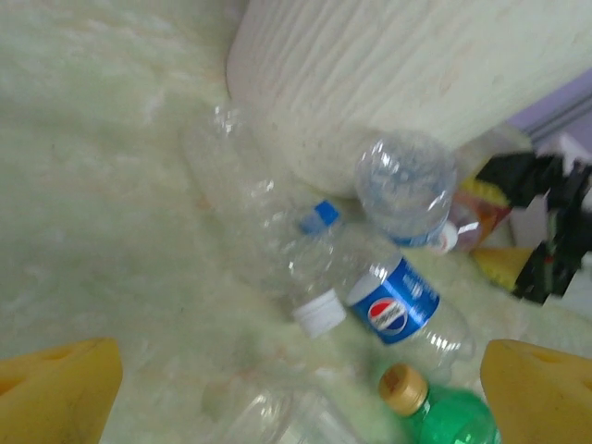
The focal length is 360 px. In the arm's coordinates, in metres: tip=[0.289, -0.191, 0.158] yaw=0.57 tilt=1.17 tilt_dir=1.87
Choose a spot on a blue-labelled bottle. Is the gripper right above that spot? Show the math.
Blue-labelled bottle: pixel (396, 308)
Where the gripper would land: (160, 396)
Gap right in the image ≈ 0.136 m
Gap up in the image ≈ 0.064 m
Image right, in the arm's axes = (cos(yaw), sin(yaw)) = (cos(0.57), sin(0.57)) = (0.842, 0.540)
Image up, in the arm's axes = (-sin(yaw), cos(yaw)) = (-0.540, 0.842)
Move = gap right × image right + gap up × image up = 0.136 × (0.842, 0.540) + 0.064 × (-0.540, 0.842) = (0.080, 0.127) m
New position = tip + move = (0.289, -0.191) + (0.080, 0.127) = (0.369, -0.064) m
Length of the move = √(0.080² + 0.127²) = 0.150 m
Lined up (within 0.02 m)? 0.150 ≥ 0.02, so no
